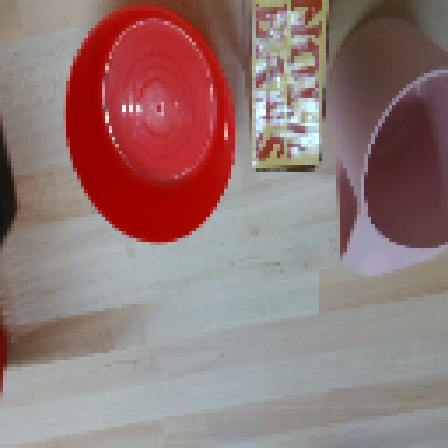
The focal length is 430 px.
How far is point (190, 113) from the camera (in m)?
0.327
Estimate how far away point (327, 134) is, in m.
0.339
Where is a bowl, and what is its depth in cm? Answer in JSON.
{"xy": [152, 120], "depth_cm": 33.0}
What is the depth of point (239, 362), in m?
0.419
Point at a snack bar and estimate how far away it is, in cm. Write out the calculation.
Pixel: (292, 85)
Edges: (253, 85), (323, 85)
Span in pixels = 323 − 253 = 70 px
Physical span ≈ 3.3 cm
Distance = focal length × physical span / span in pixels = 430 × 3.3 / 70 = 20.3 cm
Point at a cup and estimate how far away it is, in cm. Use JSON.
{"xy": [397, 148], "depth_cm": 31.9}
